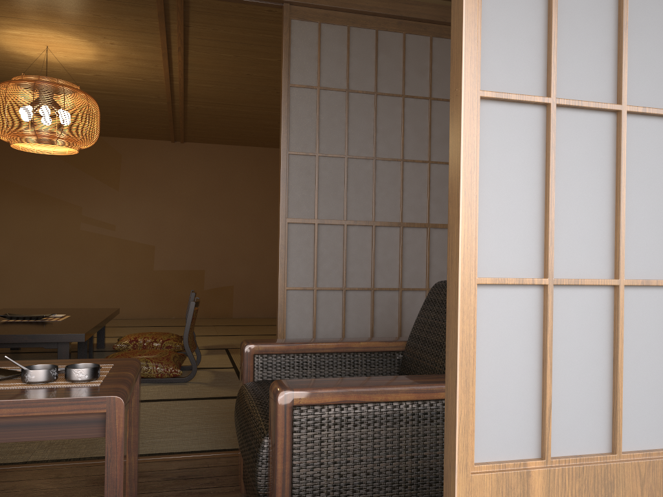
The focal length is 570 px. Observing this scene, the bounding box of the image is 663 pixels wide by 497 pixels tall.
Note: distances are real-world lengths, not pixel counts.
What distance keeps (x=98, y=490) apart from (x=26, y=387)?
82cm

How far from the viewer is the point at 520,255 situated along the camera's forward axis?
352cm

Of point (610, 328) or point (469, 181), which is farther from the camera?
point (610, 328)

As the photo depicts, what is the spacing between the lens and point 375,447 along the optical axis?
4.43 feet

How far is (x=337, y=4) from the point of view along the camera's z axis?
8.24ft

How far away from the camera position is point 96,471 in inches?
86.9

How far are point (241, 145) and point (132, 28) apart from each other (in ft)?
13.6

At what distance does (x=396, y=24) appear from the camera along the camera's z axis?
2.62m

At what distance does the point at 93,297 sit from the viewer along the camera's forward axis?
782cm

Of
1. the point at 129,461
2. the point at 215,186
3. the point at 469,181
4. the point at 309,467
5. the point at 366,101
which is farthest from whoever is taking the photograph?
the point at 215,186

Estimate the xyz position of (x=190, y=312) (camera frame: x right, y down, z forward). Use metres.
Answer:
(-0.94, 0.35, 3.84)

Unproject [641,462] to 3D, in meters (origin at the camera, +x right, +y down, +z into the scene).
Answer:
(0.51, 0.33, 0.94)

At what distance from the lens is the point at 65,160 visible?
7.74 metres

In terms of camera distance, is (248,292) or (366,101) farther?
(248,292)

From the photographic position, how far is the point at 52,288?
769 cm

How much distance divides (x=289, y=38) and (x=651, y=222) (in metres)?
2.66

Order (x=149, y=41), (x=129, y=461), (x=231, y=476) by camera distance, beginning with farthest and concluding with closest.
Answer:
1. (x=149, y=41)
2. (x=231, y=476)
3. (x=129, y=461)

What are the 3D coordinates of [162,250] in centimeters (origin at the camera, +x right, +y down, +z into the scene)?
(-237, -13, 805)

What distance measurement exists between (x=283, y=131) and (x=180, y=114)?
444 centimetres

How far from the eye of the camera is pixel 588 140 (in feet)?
11.6

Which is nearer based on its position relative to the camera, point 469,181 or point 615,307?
point 469,181

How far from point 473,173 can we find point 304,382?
0.72m

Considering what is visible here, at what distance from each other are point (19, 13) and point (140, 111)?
2553 millimetres
